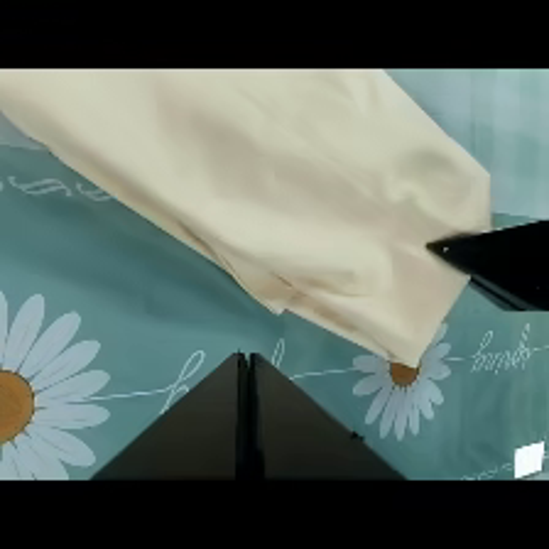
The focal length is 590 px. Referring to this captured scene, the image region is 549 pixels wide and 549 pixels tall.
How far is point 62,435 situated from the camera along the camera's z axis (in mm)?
321

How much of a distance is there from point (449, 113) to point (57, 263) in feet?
1.212

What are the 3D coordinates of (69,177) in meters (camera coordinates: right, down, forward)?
(-0.101, -0.058, 0.320)

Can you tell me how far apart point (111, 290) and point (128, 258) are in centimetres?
2.1

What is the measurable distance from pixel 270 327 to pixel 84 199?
6.02 inches

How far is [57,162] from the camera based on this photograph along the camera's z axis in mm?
316

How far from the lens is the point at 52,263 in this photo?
1.038 ft

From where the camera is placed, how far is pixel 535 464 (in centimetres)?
62.4

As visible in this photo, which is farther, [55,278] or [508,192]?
[508,192]

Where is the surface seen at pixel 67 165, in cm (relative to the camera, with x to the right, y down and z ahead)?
(-10.2, -6.4, 31.9)

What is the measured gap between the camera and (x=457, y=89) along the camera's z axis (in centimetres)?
52.3

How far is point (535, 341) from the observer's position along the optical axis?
0.616 m

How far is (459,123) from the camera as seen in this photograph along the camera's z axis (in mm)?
526

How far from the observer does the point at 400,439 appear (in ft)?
1.616

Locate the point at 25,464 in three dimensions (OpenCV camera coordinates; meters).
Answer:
(-0.121, 0.095, 0.310)

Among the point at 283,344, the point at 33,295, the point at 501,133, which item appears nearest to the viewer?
the point at 33,295

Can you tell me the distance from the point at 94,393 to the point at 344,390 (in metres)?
0.199

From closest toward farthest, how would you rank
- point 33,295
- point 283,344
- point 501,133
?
1. point 33,295
2. point 283,344
3. point 501,133

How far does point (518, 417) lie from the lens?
1.976 ft

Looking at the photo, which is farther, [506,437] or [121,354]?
[506,437]

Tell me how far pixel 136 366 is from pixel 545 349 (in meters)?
0.473

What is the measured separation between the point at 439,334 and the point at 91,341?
1.040 feet

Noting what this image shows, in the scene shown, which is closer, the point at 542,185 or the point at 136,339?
the point at 136,339
